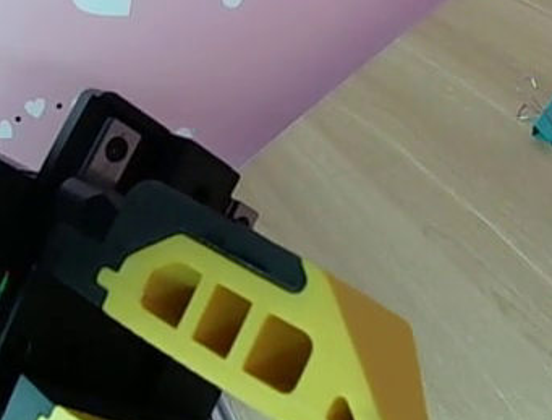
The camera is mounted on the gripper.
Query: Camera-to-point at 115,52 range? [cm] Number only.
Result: 73.7
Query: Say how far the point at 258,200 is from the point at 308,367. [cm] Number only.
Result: 63.3
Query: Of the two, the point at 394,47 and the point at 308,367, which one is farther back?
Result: point at 394,47
